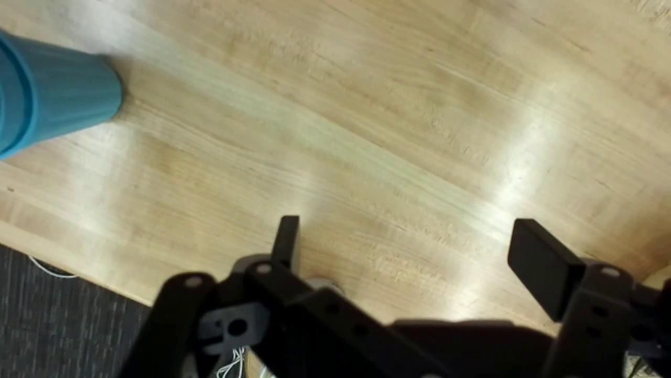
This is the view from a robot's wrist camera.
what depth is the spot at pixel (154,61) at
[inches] About 12.2 in.
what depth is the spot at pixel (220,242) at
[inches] About 13.8 in.
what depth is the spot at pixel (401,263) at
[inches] About 14.0 in.
